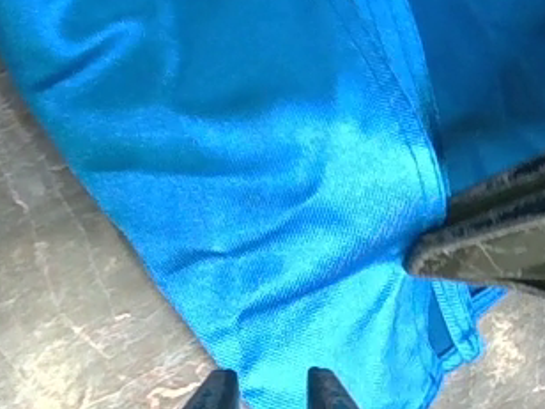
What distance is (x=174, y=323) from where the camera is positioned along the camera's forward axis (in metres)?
0.185

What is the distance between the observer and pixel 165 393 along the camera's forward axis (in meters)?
0.194

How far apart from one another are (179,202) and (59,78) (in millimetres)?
36

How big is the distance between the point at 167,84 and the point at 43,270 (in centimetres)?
4.6

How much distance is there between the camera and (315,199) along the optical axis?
6.77 inches

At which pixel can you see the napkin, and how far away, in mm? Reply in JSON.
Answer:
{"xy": [260, 91], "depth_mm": 158}

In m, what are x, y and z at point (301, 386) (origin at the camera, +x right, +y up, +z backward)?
(0.008, -0.051, -0.208)

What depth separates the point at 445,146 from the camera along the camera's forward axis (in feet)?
0.663

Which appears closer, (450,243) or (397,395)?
(450,243)

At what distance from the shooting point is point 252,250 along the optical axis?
17.4 cm

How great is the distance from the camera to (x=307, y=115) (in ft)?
0.536

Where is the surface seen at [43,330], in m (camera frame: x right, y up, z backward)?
(-0.050, -0.027, -0.164)

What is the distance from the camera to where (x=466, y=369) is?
274mm

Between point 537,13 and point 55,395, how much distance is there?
0.504 ft

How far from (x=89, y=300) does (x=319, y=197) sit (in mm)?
56

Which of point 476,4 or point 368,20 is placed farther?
point 476,4

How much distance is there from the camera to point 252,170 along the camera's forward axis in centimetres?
16.3

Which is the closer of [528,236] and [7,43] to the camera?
[7,43]
